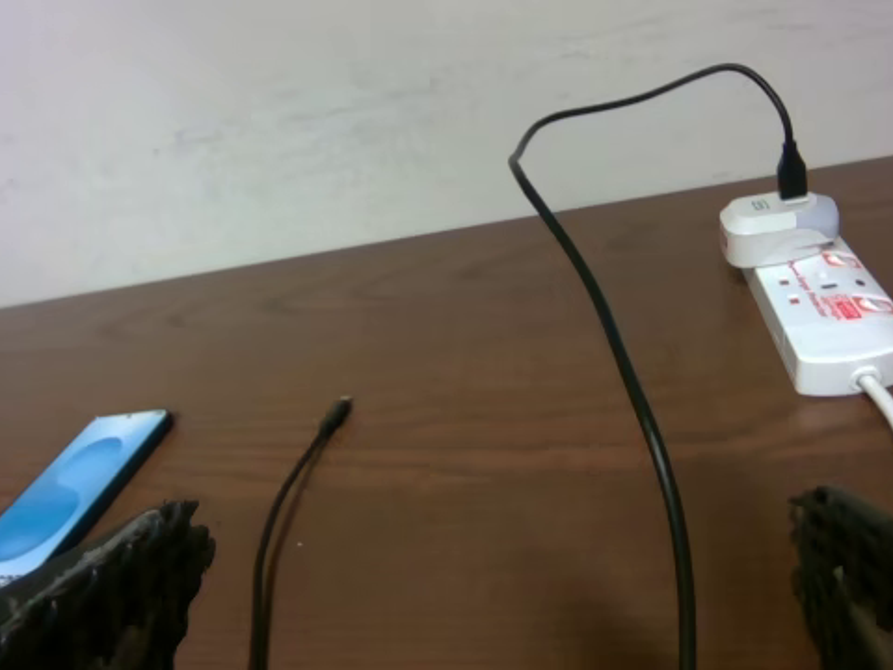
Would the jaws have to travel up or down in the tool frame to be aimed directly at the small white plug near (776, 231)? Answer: down
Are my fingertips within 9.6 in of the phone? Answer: no
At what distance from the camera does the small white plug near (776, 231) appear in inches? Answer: 15.0 in
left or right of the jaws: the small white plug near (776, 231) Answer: right
